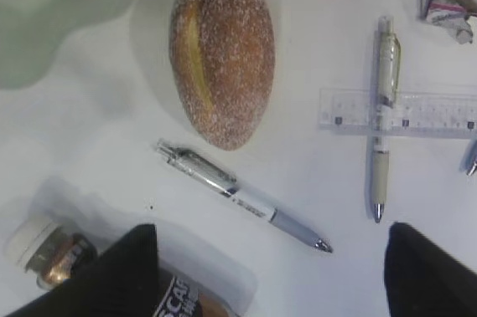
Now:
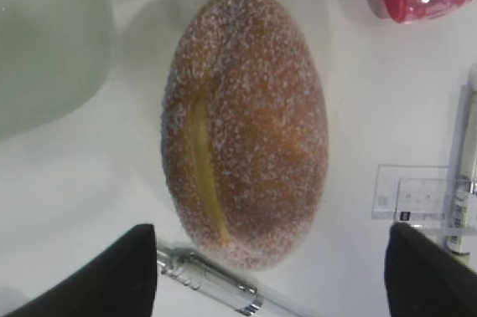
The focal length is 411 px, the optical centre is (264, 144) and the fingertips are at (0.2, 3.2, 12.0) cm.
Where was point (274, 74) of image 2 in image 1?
out of view
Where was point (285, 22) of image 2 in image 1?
out of view
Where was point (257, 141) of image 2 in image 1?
[227, 34]
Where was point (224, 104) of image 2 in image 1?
[207, 14]
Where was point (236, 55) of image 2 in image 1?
out of view
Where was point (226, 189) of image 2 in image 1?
[210, 69]
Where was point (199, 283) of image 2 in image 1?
[194, 170]
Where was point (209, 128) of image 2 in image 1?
[199, 31]
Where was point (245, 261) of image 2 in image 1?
[224, 135]
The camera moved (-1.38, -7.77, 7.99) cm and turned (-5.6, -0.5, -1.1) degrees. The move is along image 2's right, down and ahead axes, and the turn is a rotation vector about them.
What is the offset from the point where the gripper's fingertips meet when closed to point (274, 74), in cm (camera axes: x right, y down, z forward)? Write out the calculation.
In image 1: out of view, so can't triangulate
Estimated depth ≈ 13.0 cm
Right of the camera = (x - centre x) × depth / focal length = (274 - 264) × 13.0 / 411 = 0.3 cm
Down from the camera = (y - centre y) × depth / focal length = (74 - 144) × 13.0 / 411 = -2.2 cm
Offset = (right, down, depth) - fingertips = (0.3, -2.2, 13.0) - (0.2, 3.2, 12.0) = (0.1, -5.4, 1.0) cm
Is that point where the fingertips would close? no
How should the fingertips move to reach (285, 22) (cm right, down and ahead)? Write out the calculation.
In image 1: out of view, so can't triangulate
Estimated depth ≈ 14.1 cm
Right of the camera = (x - centre x) × depth / focal length = (285 - 264) × 14.1 / 411 = 0.7 cm
Down from the camera = (y - centre y) × depth / focal length = (22 - 144) × 14.1 / 411 = -4.2 cm
Offset = (right, down, depth) - fingertips = (0.7, -4.2, 14.1) - (0.2, 3.2, 12.0) = (0.5, -7.4, 2.1) cm
Is that point where the fingertips would close? no
